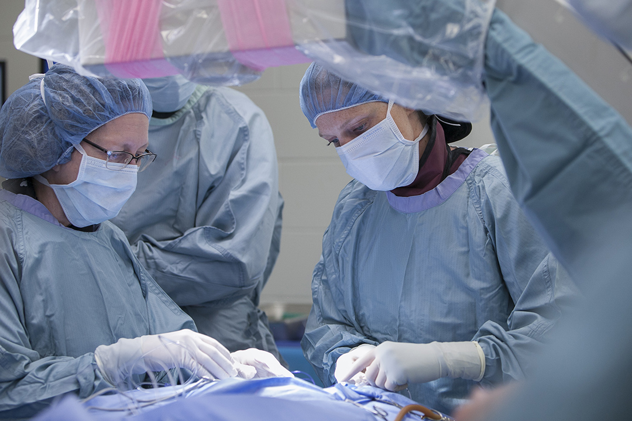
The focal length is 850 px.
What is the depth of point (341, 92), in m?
1.473
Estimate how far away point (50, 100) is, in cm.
142.8
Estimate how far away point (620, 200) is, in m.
0.985
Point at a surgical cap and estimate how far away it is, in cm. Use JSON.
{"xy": [330, 93], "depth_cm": 148.3}
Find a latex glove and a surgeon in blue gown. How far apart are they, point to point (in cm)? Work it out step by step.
Latex glove: at (165, 355), depth ≈ 137.7 cm
Surgeon in blue gown: at (421, 257), depth ≈ 148.7 cm
Difference in the image plane ≈ 45.3 cm
Depth difference = 148.7 − 137.7 = 11.0 cm
Total distance = √(difference in the image plane² + depth difference²) = √(45.3² + 11.0²) = 46.6 cm
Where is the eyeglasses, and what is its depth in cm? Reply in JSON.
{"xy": [124, 158], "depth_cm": 149.9}
